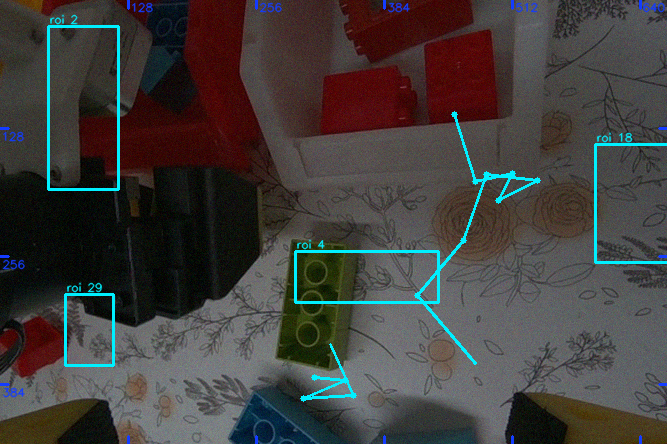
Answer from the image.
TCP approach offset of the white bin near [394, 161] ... 0.13 m
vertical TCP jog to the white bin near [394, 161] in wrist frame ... up by 0.02 m
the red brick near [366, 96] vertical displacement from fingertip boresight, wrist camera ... up by 0.05 m
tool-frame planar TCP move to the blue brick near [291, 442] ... left by 0.01 m, down by 0.12 m
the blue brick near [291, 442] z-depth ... 0.23 m
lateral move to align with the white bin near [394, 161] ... right by 0.04 m
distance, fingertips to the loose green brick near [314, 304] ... 0.14 m
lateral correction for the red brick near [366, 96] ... right
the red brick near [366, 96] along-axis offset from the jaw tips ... 0.16 m
